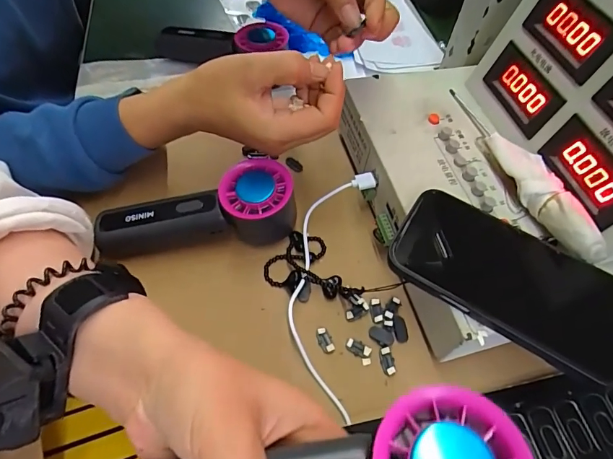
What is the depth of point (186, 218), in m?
0.30
